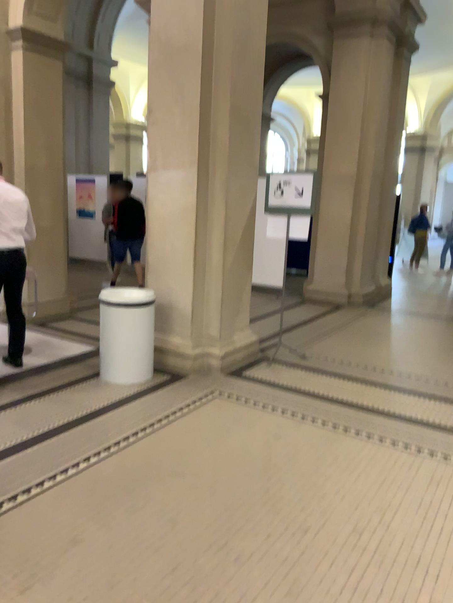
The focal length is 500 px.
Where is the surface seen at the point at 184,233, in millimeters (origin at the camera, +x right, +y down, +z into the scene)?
(-379, -581, 4398)

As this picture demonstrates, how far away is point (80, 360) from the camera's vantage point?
15.3ft

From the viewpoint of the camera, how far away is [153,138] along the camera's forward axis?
14.5 feet

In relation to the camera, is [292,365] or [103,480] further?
[292,365]

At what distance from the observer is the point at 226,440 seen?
3.23 metres

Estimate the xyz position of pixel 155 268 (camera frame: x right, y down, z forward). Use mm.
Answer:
(-651, -284, 4582)

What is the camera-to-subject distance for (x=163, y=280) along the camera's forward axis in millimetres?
4555

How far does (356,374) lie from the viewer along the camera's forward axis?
15.2 ft

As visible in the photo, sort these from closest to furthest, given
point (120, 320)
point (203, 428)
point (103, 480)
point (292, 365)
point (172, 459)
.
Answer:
1. point (103, 480)
2. point (172, 459)
3. point (203, 428)
4. point (120, 320)
5. point (292, 365)

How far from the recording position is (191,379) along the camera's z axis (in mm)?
4336

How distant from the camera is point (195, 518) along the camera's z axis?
7.93ft

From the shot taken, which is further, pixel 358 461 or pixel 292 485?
pixel 358 461

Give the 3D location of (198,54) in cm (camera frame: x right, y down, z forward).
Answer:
(-23, -196, 403)

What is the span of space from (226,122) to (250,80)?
40 cm

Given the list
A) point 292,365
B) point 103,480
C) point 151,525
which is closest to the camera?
point 151,525

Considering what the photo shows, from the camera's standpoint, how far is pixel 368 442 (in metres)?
3.30

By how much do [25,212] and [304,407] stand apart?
2683 millimetres

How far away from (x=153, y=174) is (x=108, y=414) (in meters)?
2.15

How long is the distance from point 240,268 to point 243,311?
44 centimetres

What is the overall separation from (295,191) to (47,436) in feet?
10.0

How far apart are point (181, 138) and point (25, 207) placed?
139cm

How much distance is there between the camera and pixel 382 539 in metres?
2.33

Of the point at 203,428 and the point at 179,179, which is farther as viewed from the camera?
the point at 179,179
